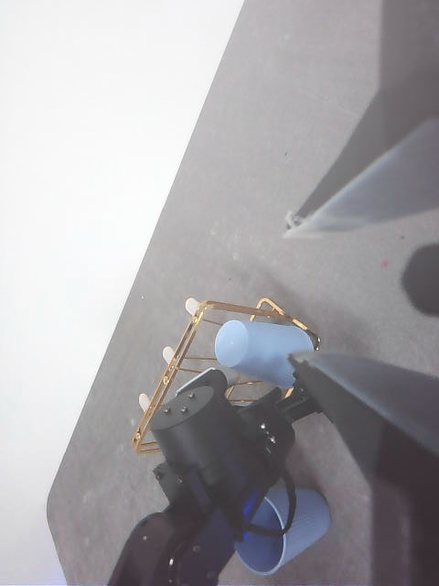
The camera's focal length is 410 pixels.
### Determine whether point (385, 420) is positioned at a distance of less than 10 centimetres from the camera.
Yep.

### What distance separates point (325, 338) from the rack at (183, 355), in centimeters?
19.2 centimetres.

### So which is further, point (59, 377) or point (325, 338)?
Point (59, 377).

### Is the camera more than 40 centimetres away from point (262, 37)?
Yep.

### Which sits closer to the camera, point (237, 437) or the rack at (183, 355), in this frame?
Point (237, 437).

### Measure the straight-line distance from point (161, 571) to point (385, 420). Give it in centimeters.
25.4 centimetres.

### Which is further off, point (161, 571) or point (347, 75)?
Point (347, 75).

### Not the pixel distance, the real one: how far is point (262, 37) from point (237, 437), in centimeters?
71.3 centimetres.

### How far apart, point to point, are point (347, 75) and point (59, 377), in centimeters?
79.9 centimetres.

